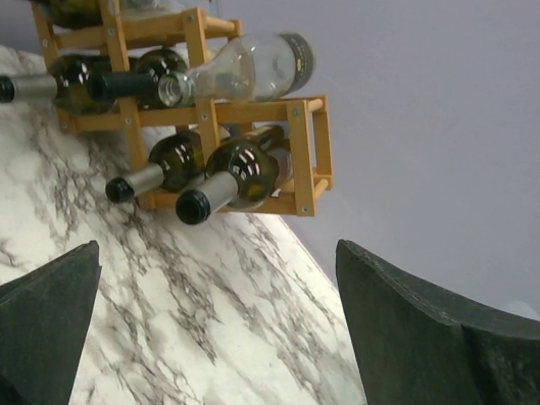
The lateral offset of the rack at (191, 28) from the gripper fingertips is 3.6 cm left.
Considering the olive-green wine bottle at (175, 165) and the dark bottle at (78, 10), the one nearest the gripper tips turns out to be the olive-green wine bottle.
The remaining forward travel before the fingers are even with the rack at (191, 28) is 33.4 cm.
